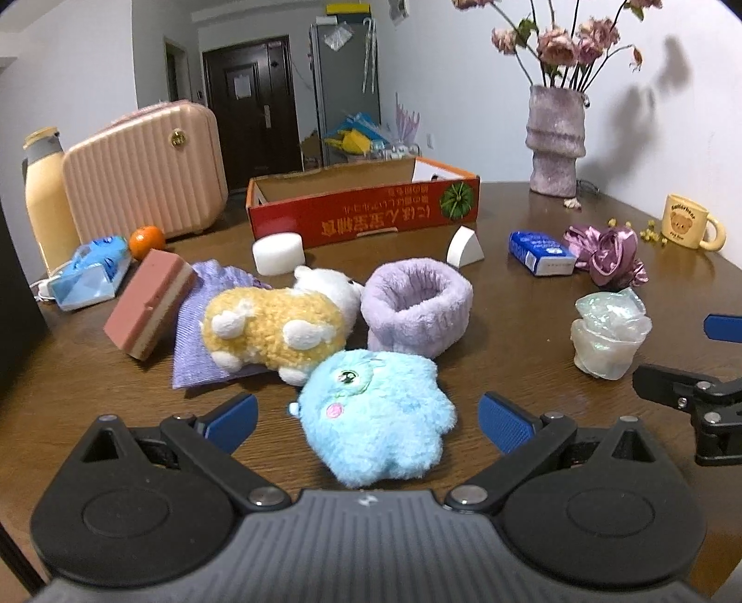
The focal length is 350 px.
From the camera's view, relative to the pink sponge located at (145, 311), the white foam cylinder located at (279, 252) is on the right.
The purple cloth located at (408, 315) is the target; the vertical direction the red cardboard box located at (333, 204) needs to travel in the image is down.
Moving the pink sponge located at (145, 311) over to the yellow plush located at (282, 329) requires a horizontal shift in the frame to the right.
